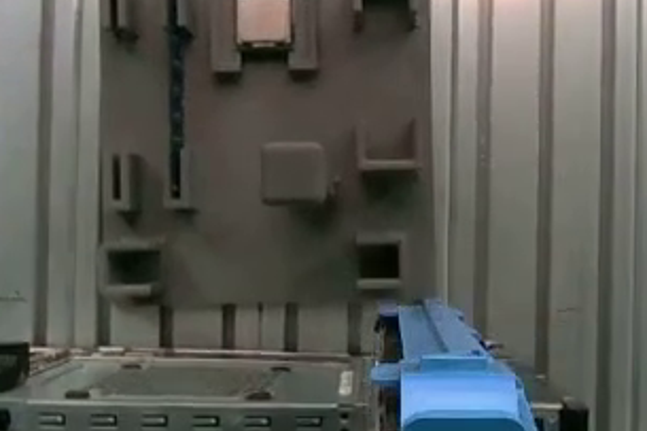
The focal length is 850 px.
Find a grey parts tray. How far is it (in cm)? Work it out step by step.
Location: (261, 79)
Endpoints: (102, 134), (429, 129)
Size in the image = √((429 − 102)² + (134 − 129)²) = 327 px
Physical size ≈ 20.5 cm
Distance from the camera = focal length × physical size / size in the image = 850 × 20.5 / 327 = 53.3 cm
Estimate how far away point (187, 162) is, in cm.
51.1
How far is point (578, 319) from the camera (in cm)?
53.9
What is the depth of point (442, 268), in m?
0.538
